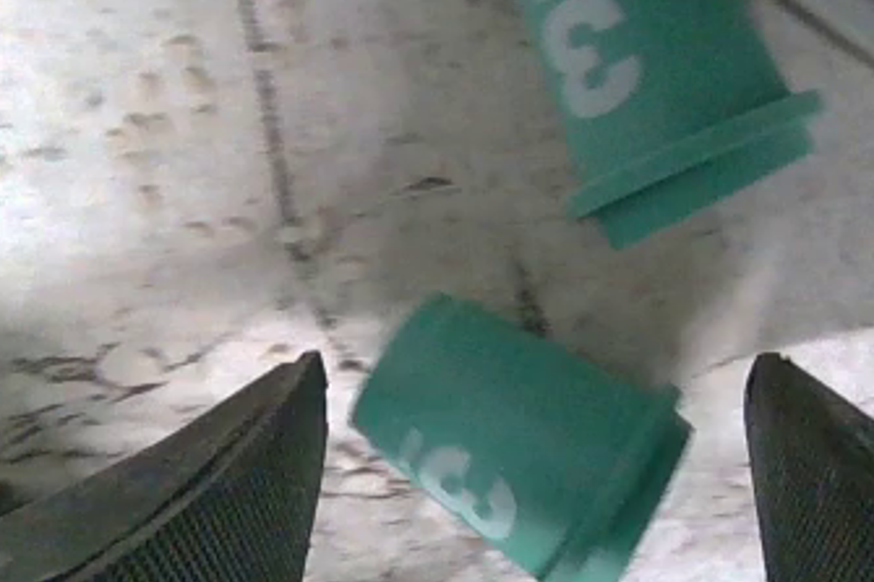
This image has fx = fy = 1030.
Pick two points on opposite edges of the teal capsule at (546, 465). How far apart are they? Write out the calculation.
Real span ≈ 4.5 cm
Edges: (370, 370), (650, 521)
Apparent span = √((650 − 370)² + (521 − 370)²) = 318 px
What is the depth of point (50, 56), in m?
0.158
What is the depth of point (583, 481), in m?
0.127
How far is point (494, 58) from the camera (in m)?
0.154
